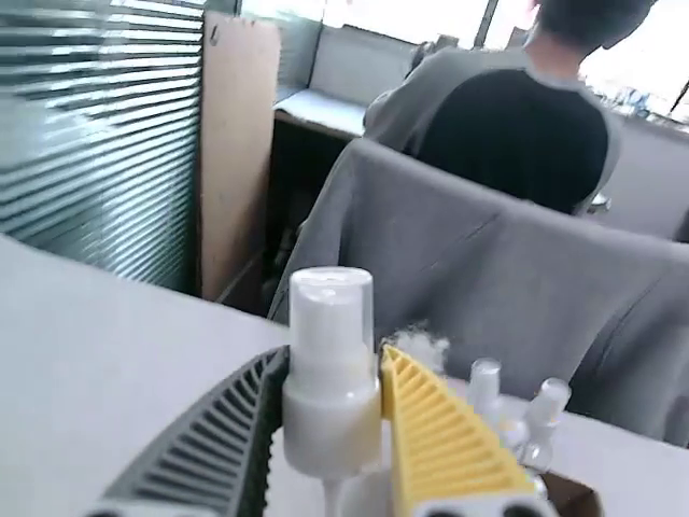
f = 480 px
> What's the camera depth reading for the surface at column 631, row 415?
550 mm.
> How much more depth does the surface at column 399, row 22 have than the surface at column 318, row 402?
Close to 2008 mm.
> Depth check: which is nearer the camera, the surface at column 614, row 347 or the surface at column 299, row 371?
It looks like the surface at column 299, row 371 is nearer.
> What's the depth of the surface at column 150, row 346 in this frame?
Somewhere near 448 mm.
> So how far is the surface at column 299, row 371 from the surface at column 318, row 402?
Roughly 8 mm.
